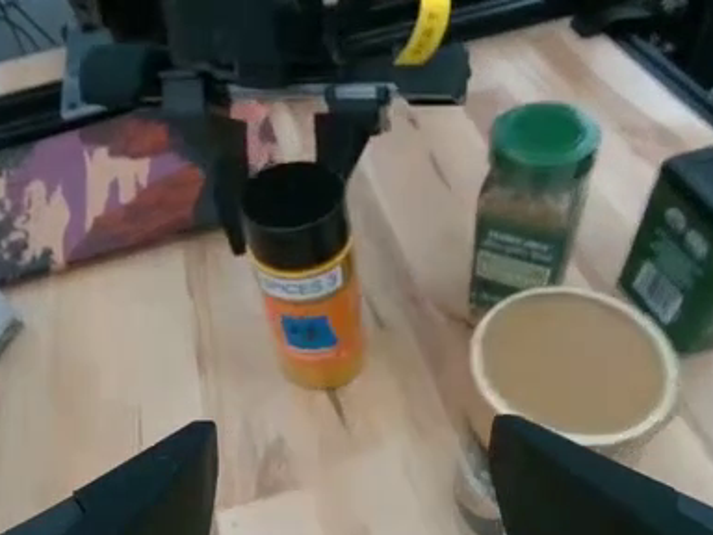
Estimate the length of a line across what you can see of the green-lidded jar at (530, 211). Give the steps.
Actual size ≈ 4.3 cm
Endpoints: (480, 202), (579, 220)
Size in pixels = √((579 - 480)² + (220 - 202)²) = 101 px
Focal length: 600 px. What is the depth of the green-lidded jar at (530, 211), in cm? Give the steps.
Distance from the camera = focal length × actual size / size in pixels = 600 × 4.3 / 101 = 25.5 cm
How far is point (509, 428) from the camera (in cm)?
10.0
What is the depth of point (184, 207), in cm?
40.9
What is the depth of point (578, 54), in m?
0.471
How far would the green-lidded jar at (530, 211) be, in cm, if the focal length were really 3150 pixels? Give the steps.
Distance from the camera = focal length × actual size / size in pixels = 3150 × 4.3 / 101 = 134.1 cm
